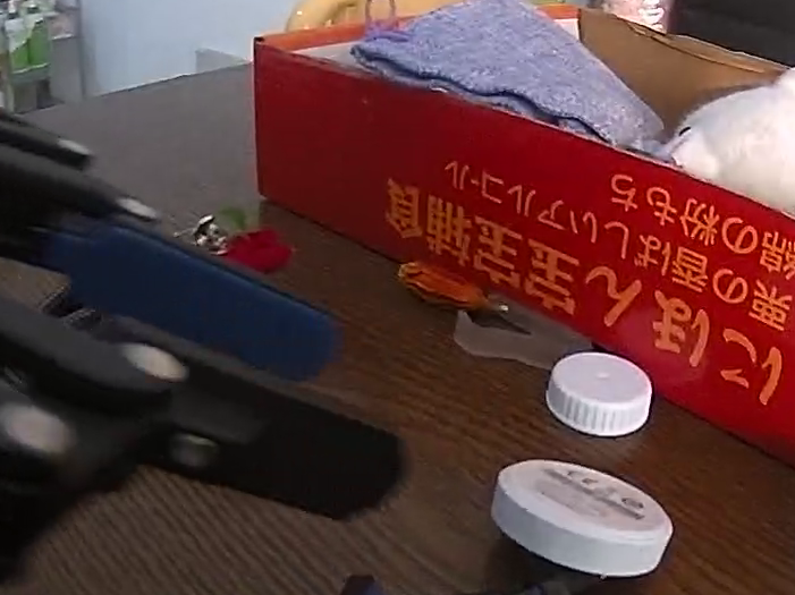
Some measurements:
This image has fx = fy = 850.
1. Between the smaller white cap at column 595, row 390 and the red box at column 784, row 329, how far is it? Tell me briefly.
~5.5 cm
2. gripper aperture needed for the smaller white cap at column 595, row 390? Tell me briefly.
About 3.0 cm, judging by the image.
